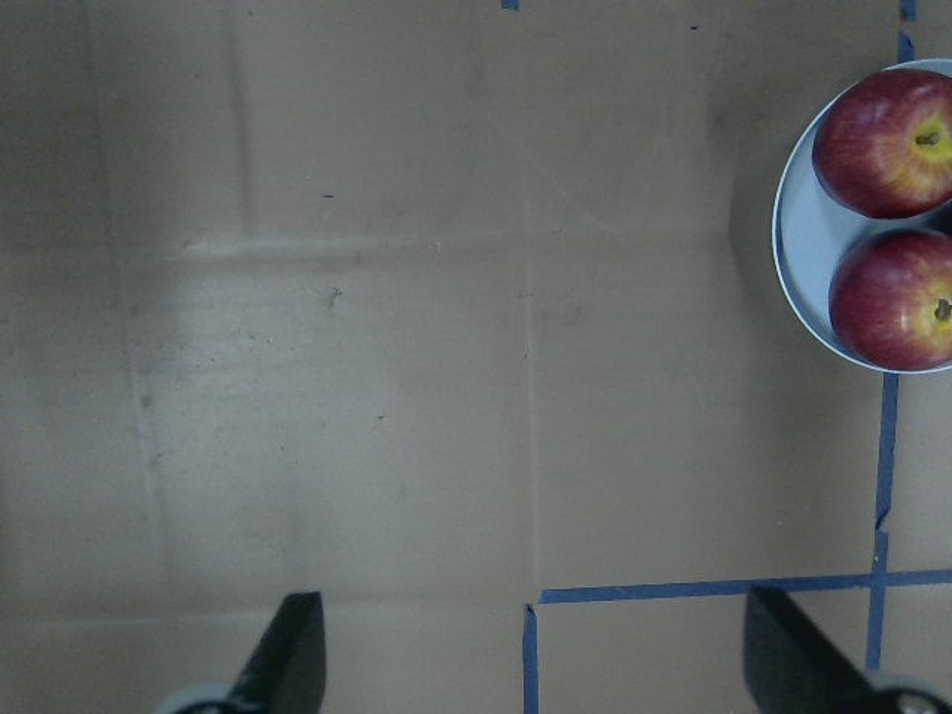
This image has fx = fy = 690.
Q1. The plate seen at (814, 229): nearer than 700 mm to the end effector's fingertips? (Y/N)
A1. Y.

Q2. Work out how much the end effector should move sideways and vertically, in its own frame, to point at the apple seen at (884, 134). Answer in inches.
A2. Right by 7.5 in; up by 5.9 in.

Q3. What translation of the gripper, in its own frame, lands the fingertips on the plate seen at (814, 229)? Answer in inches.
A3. Right by 7.4 in; up by 4.3 in; forward by 10.6 in.

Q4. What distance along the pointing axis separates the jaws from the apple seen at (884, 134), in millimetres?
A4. Roughly 204 mm.

